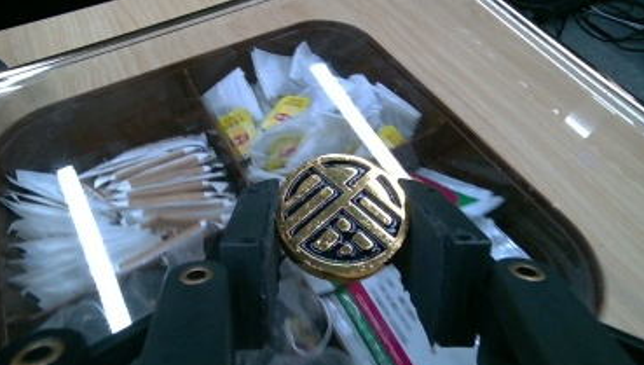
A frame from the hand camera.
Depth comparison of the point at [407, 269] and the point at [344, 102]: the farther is the point at [344, 102].
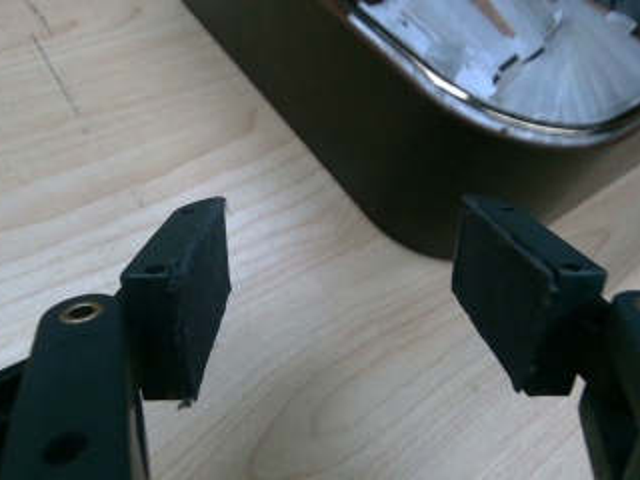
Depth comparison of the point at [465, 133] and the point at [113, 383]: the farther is the point at [465, 133].
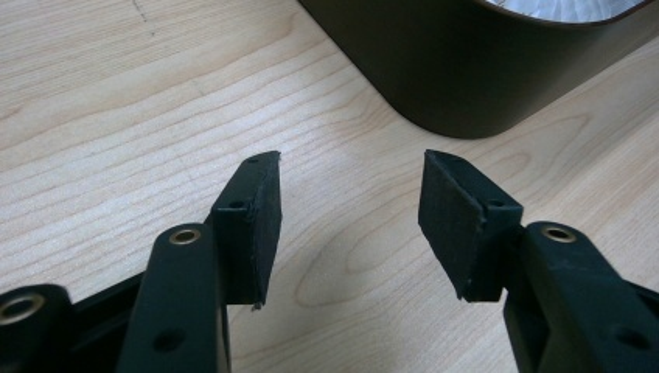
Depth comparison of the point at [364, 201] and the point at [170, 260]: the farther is the point at [364, 201].
